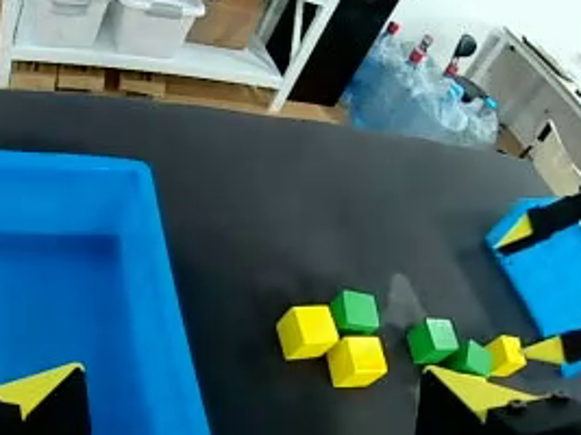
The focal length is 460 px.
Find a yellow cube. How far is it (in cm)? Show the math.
Pixel: (305, 327)
Edge pixels: (280, 335), (334, 328)
Size in pixels = √((334 - 280)² + (335 - 328)²) = 54 px
Physical size ≈ 3.9 cm
Depth = focal length × physical size / size in pixels = 460 × 3.9 / 54 = 33.2 cm
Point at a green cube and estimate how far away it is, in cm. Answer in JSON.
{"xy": [353, 309], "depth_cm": 34.2}
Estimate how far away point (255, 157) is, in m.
0.462
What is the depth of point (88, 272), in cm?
30.2
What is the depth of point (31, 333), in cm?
25.7
